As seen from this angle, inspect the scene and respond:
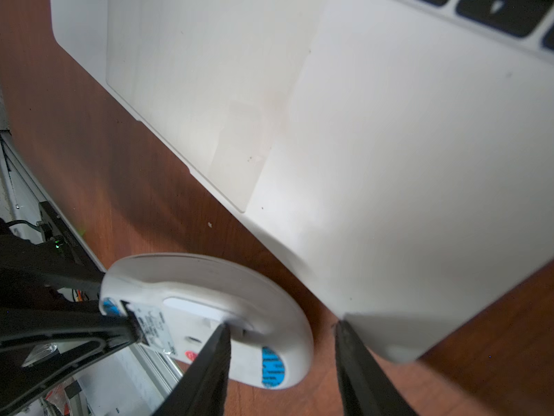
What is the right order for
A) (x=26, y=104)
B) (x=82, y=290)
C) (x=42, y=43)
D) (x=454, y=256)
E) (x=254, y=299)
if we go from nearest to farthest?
(x=454, y=256) → (x=254, y=299) → (x=82, y=290) → (x=42, y=43) → (x=26, y=104)

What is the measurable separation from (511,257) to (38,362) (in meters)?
0.20

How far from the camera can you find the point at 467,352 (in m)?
0.08

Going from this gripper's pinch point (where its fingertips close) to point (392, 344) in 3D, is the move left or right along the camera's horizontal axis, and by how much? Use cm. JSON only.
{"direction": "right", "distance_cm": 3.9}

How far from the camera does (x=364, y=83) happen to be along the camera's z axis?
7.0cm

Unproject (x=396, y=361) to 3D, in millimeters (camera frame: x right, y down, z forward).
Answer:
(46, 55, 88)

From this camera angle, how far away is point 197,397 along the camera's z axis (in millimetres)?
63

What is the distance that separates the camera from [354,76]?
2.82 inches

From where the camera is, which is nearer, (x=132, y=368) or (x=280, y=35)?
(x=280, y=35)

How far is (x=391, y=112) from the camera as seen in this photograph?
0.223 feet

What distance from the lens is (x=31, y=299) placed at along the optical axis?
0.383 feet

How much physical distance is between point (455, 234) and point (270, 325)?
7.4 cm

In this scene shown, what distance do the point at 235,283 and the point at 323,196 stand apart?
51 mm

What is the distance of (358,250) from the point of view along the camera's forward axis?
0.09 metres

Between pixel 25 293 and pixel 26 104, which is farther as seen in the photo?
pixel 26 104

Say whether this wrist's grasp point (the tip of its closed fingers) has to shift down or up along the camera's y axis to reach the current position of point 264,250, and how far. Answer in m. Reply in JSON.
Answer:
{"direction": "up", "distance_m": 0.028}

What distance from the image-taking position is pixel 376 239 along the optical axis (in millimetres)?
80

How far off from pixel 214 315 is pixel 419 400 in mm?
91

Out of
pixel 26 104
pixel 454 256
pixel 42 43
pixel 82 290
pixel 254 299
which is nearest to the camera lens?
pixel 454 256

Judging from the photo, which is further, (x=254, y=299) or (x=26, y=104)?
(x=26, y=104)

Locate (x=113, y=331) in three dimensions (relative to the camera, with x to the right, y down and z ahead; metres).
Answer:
(-0.080, 0.056, 0.119)

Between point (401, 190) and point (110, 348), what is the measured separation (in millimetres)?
153

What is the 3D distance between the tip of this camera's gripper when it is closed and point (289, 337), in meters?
0.005

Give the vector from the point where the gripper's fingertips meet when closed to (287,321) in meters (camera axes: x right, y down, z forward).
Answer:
(0.000, -0.004, 0.004)

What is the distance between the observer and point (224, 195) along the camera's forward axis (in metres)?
0.12

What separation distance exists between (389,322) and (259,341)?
5.3 cm

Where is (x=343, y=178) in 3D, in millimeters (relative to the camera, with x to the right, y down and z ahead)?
(24, -10, 81)
